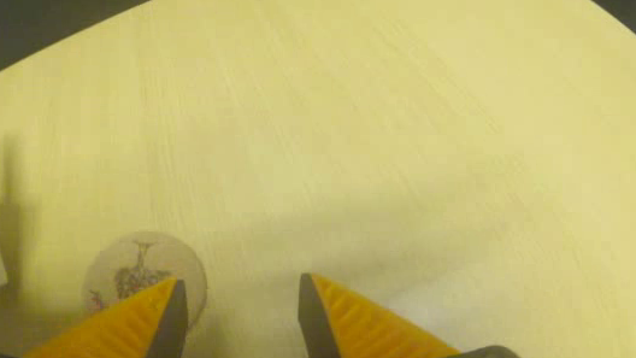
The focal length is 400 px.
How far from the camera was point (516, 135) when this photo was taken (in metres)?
0.212

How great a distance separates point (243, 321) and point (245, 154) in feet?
0.365

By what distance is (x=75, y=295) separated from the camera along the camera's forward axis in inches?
7.85

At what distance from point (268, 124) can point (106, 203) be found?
0.409 ft

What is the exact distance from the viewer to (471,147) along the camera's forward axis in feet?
0.695

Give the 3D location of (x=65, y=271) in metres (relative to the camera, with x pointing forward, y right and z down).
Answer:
(0.209, -0.158, 0.077)

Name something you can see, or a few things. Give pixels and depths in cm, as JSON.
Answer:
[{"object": "bare worktop", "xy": [428, 156], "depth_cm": 21.3}]

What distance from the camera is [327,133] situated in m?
0.229

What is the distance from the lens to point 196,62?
0.283m

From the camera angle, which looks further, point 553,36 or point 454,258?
point 553,36

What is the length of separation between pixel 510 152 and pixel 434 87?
69 millimetres

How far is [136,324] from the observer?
10.7 centimetres

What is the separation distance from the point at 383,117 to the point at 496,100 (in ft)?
0.253

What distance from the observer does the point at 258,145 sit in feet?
0.766

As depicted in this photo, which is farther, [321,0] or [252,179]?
[321,0]

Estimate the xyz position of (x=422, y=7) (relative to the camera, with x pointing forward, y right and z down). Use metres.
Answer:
(0.280, 0.092, -0.151)

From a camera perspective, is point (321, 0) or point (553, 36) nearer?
point (553, 36)

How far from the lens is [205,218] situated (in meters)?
0.215
